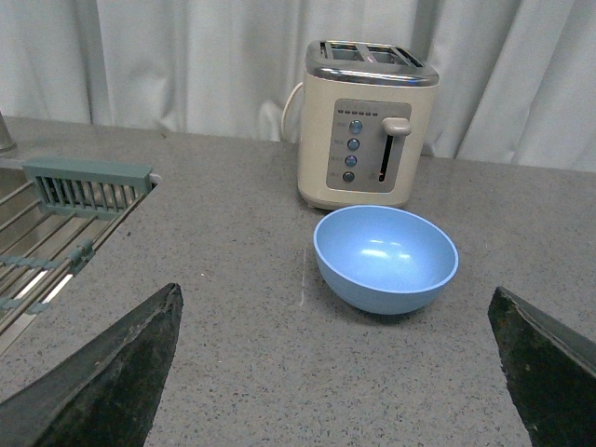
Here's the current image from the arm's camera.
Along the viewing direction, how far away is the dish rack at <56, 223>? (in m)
0.597
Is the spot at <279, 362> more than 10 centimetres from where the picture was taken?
yep
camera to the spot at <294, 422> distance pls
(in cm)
26.2
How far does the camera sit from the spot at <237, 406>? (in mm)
269
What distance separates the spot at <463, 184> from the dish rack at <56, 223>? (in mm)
670
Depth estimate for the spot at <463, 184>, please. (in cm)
61.6
